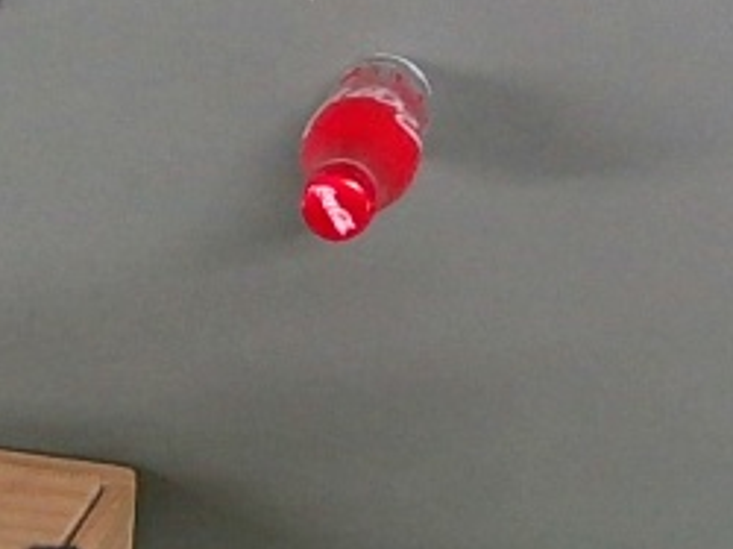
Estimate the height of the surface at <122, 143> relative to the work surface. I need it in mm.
0
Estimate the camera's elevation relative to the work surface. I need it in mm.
591
